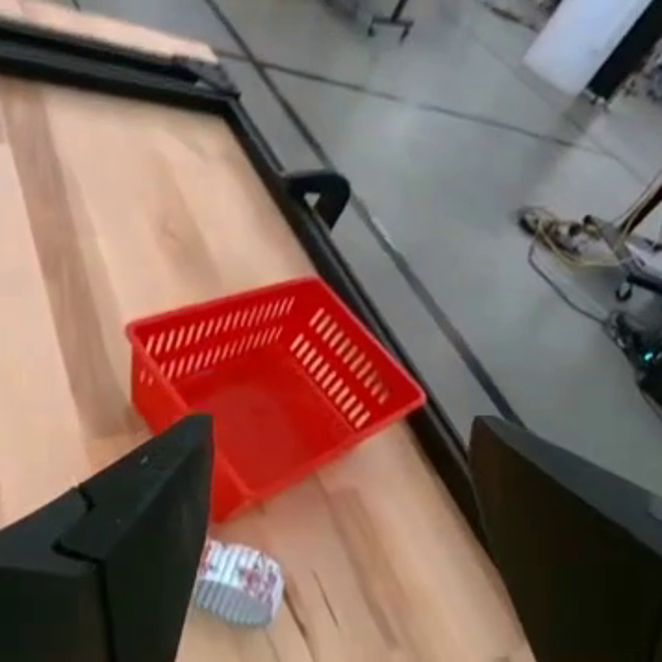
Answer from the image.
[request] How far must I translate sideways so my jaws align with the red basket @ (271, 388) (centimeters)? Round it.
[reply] left by 2
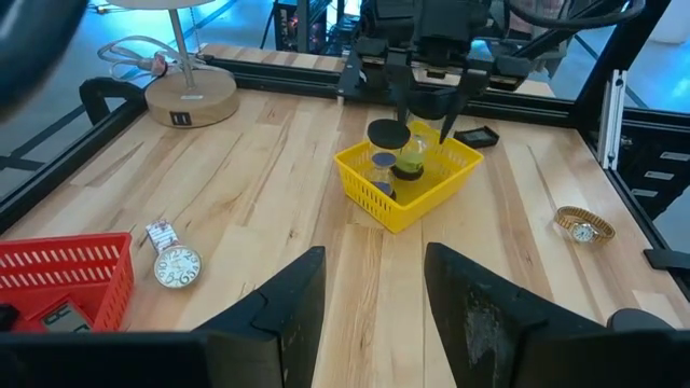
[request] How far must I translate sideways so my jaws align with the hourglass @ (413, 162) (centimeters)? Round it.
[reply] right by 7
